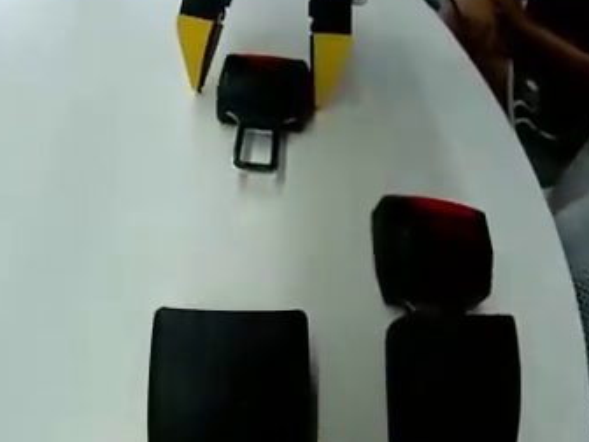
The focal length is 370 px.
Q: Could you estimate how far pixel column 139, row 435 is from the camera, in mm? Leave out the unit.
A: 115
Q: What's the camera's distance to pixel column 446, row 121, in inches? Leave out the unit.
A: 9.7
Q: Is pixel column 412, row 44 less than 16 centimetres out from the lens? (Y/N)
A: N
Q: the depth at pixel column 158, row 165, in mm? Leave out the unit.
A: 185
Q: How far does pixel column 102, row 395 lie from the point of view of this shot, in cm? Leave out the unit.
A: 12.0
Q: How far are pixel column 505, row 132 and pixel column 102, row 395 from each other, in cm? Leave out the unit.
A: 31.7
